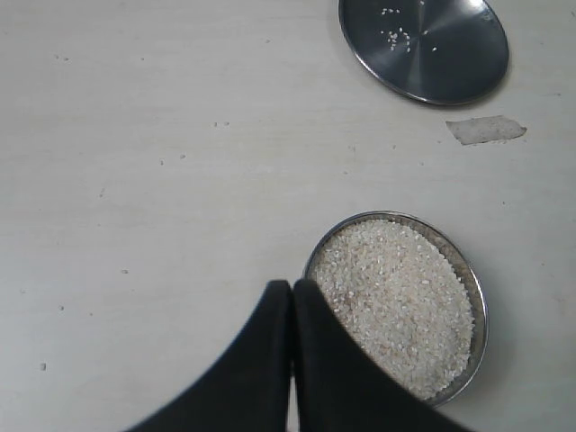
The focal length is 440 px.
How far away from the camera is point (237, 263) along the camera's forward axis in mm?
373

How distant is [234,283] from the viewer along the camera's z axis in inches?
14.42

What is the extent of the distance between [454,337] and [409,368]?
42 mm

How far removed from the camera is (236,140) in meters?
0.418

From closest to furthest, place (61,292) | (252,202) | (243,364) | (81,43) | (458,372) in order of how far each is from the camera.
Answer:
(243,364), (458,372), (61,292), (252,202), (81,43)

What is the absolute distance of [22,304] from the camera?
332 mm

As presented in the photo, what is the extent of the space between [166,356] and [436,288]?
21.1cm

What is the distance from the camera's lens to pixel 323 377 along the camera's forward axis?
0.072m

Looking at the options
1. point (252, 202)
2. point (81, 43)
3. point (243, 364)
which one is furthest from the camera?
point (81, 43)

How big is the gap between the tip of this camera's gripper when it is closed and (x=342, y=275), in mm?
221

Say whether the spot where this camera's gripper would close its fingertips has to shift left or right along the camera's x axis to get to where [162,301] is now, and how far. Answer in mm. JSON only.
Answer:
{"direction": "left", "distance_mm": 99}

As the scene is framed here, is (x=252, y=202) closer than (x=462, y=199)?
Yes

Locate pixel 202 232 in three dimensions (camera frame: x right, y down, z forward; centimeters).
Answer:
(-7.1, 3.1, 37.8)

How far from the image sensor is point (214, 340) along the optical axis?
0.346 metres

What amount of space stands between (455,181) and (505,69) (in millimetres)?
160

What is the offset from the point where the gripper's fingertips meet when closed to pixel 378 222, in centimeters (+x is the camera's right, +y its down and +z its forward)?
(7.1, -1.1, 23.1)

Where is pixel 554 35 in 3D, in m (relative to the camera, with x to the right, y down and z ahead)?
(0.336, -0.201, 0.560)

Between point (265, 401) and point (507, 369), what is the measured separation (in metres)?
0.386

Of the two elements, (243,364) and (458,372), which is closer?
(243,364)

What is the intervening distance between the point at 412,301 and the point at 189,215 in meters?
0.195

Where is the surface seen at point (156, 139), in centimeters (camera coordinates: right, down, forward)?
(-11.8, -5.1, 40.3)

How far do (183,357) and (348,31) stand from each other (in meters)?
0.362

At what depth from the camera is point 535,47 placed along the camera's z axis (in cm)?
54.4

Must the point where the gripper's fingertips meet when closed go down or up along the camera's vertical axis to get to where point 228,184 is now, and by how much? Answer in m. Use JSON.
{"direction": "up", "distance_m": 0.042}

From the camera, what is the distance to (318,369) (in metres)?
0.075

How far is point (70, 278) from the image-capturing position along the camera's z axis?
0.345m

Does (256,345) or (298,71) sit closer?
(256,345)
